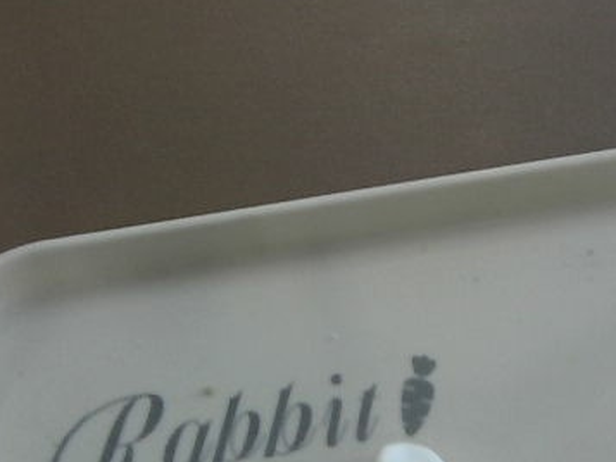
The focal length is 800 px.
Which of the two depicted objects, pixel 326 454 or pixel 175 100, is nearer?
pixel 326 454

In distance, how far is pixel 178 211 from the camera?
0.20 meters

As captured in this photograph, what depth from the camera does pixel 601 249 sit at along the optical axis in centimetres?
18.3

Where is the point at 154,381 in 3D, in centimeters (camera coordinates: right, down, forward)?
(-3.4, 3.4, 18.4)

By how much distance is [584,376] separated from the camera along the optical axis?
175mm

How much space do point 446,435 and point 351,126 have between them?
0.08 metres

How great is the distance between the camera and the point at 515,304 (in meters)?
0.18

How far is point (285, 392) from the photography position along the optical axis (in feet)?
0.59

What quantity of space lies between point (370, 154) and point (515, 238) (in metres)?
0.04

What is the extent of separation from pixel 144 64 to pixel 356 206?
0.07m

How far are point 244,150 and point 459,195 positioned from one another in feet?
0.18

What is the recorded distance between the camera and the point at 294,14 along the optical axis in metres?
0.21

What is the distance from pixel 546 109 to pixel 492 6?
33 mm

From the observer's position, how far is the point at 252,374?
0.18 m

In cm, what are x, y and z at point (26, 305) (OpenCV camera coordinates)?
(-6.5, 1.7, 18.9)

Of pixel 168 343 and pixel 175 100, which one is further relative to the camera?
pixel 175 100

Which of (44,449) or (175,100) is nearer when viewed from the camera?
(44,449)

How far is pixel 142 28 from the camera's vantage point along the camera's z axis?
0.22m

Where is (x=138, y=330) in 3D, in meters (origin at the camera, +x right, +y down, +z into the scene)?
(-0.039, 0.023, 0.188)

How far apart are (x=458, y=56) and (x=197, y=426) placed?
0.11 meters

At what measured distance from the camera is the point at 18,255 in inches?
7.25
